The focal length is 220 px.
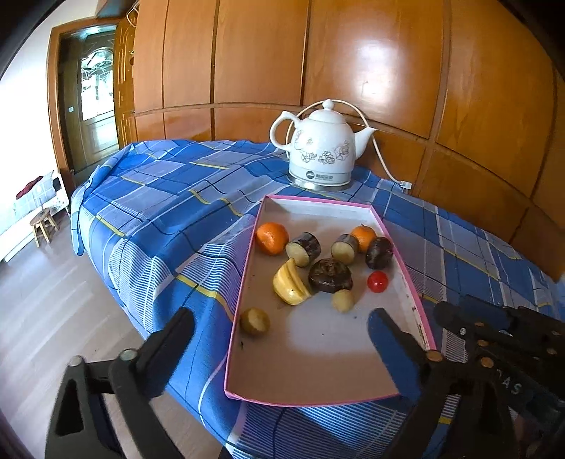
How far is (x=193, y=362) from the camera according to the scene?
0.525ft

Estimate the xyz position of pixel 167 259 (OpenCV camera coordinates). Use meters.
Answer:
(-0.141, 0.016, 0.244)

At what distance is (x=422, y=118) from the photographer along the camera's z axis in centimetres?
39.9

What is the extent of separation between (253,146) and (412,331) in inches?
27.68

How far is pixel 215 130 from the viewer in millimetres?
753

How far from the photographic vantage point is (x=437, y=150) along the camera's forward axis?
0.424 m

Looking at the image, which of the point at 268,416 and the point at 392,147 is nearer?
the point at 268,416

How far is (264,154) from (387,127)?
0.374 meters

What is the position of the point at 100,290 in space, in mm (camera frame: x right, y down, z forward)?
(-948, 231, 831)

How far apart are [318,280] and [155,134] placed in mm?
1214

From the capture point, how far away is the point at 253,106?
2.049 feet

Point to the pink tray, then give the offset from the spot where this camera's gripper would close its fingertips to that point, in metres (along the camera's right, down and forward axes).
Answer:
[411, 286], offset (0.150, 0.011, 0.084)

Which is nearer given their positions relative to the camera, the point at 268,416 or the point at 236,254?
the point at 268,416

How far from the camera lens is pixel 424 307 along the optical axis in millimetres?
227

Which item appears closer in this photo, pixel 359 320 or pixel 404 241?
pixel 359 320

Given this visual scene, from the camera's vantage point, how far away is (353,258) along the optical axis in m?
0.262

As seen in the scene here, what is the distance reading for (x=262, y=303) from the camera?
22.2 cm

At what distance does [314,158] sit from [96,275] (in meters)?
1.269
